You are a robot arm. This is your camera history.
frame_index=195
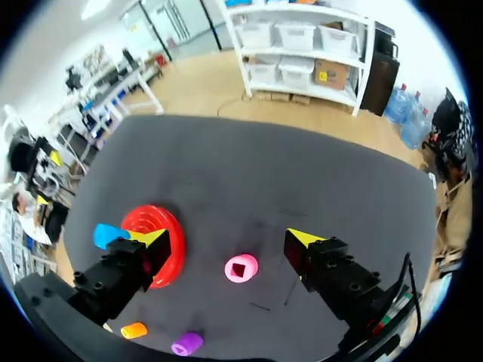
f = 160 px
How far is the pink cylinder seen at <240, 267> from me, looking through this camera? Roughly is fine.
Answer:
7 inches
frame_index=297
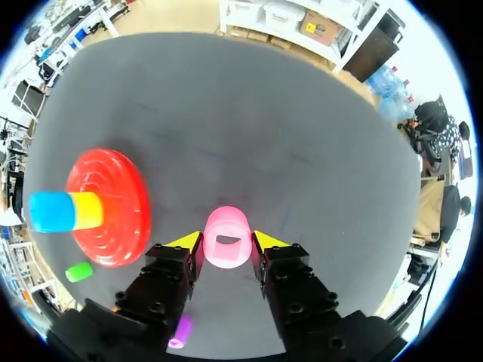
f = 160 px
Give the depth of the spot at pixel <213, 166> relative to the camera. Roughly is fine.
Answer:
7 inches
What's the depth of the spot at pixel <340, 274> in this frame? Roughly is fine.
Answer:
7 inches
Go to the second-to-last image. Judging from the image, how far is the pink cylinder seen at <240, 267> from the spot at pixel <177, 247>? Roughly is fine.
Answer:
5 inches
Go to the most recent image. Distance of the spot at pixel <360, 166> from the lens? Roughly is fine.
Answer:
7 inches
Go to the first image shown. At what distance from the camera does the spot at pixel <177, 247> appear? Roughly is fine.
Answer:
9 inches
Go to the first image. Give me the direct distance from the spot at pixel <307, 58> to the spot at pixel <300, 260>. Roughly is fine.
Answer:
64 inches
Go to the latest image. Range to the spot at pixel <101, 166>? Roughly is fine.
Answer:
6 inches
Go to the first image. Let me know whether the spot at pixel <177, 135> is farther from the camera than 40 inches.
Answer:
no
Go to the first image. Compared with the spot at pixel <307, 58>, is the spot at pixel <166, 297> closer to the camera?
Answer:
yes
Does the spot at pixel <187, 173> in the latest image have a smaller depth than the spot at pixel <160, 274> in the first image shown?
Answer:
yes
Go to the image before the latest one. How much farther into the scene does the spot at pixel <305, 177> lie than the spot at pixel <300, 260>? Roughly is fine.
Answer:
7 inches
